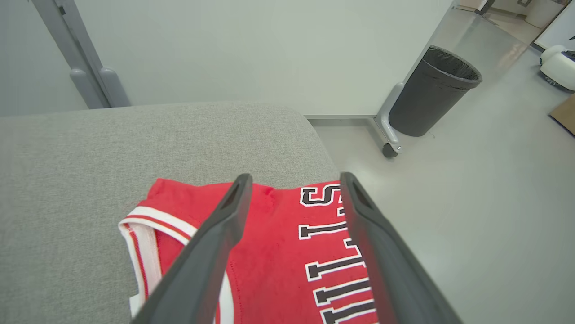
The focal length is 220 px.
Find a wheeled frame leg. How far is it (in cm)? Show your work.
Location: (392, 147)
Edge pixels: (387, 157), (389, 93)
Size in pixels = √((389 − 387)² + (157 − 93)²) = 64 px
Physical size ≈ 26.4 cm
Depth = focal length × physical size ÷ size in pixels = 220 × 26.4 ÷ 64 = 90.8 cm
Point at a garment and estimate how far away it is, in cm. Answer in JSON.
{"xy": [296, 281], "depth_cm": 17.8}
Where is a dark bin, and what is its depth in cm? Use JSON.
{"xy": [444, 77], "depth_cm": 79.1}
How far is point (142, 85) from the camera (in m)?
0.642
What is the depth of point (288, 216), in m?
0.206
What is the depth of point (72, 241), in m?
0.211
